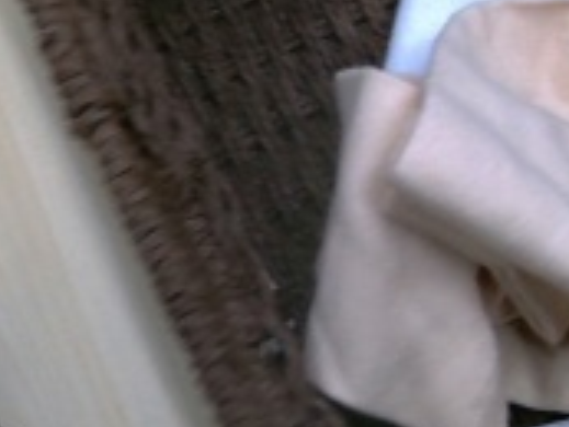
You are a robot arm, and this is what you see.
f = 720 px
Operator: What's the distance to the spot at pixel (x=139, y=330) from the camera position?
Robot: 23.2 centimetres
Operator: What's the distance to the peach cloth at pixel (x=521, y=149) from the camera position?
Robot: 17.4 centimetres
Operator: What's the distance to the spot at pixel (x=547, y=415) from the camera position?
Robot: 20.1 centimetres
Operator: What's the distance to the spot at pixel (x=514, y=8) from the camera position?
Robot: 22.5 centimetres
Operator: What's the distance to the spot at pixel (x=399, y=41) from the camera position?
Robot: 23.9 centimetres
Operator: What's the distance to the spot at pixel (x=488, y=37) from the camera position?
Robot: 22.5 centimetres
